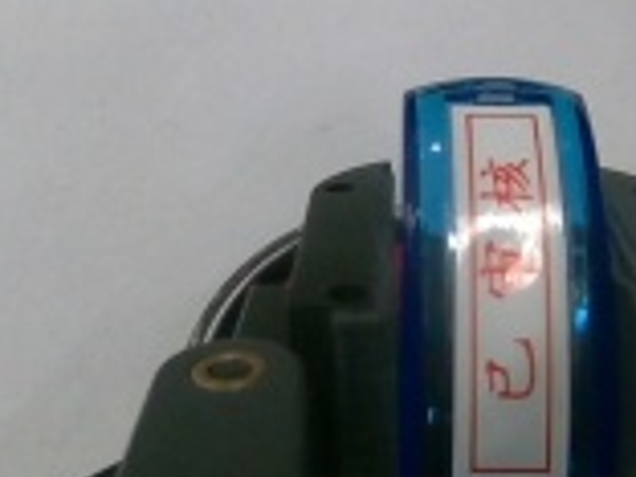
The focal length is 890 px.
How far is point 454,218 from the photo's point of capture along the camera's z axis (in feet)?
0.324

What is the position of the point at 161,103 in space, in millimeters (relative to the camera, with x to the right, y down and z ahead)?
(-28, -24, 172)

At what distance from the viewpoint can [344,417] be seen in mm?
86

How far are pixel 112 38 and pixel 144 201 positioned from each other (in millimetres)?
36

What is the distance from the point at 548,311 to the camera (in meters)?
0.094

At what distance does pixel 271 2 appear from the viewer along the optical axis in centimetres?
18.0

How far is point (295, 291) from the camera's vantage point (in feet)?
0.292

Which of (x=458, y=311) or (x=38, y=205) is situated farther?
(x=38, y=205)

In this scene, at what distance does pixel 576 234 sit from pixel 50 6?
0.125m

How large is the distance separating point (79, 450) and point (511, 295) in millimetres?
82

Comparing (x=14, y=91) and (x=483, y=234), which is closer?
(x=483, y=234)

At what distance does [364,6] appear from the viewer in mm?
179

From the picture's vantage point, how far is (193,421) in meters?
0.073

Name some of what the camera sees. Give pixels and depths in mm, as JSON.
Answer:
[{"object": "blue stamp", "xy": [507, 315], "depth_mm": 94}]

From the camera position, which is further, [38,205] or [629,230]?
[38,205]

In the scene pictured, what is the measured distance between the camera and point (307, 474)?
0.068m

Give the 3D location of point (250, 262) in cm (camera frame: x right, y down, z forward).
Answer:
(-1.0, 0.4, 13.7)
